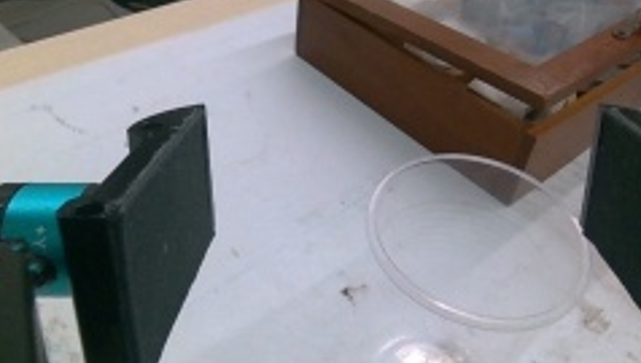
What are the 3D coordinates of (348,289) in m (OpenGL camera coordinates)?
(0.014, -0.050, -0.277)

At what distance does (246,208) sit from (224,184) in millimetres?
21

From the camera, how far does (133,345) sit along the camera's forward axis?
7.7 cm

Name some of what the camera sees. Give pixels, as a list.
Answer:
- box (502,41)
- glass (478,246)

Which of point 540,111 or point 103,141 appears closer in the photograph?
point 540,111

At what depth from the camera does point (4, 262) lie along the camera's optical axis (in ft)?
0.225

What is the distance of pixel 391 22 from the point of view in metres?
0.347

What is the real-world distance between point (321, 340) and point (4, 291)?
204 mm

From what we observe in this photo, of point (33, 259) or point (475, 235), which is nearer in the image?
point (33, 259)

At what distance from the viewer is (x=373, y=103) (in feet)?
1.239

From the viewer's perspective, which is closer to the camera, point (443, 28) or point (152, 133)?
point (152, 133)

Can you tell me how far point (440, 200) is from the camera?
8.63 inches

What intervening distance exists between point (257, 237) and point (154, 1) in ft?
2.631

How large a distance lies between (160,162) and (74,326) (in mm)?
198

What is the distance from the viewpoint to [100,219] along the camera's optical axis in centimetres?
7.0

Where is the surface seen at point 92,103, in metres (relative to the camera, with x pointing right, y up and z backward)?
(-0.141, 0.049, -0.364)

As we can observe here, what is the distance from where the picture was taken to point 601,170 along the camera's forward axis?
102 millimetres

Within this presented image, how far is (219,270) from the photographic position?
0.916 ft
